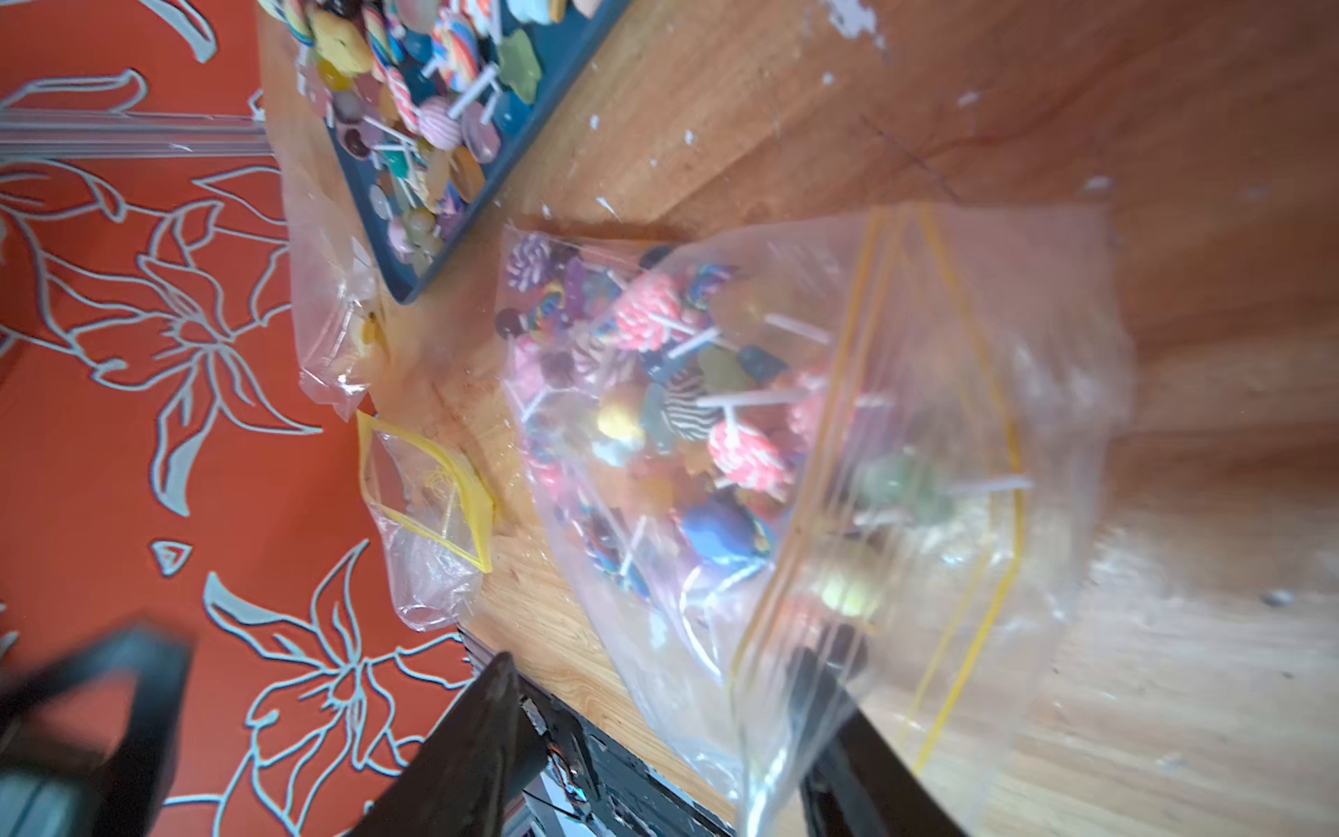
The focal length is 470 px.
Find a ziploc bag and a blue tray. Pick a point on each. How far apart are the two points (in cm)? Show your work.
Ziploc bag: at (425, 495), depth ≈ 37.8 cm
Blue tray: at (565, 42), depth ≈ 16.3 cm
Offset across the image ≈ 24.1 cm
Depth offset = 37.8 - 16.3 = 21.5 cm
Straight-line distance = √(offset across the image² + depth offset²) = √(24.1² + 21.5²) = 32.3 cm
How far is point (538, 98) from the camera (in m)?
0.185
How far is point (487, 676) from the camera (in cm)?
8.4
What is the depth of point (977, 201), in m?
0.097
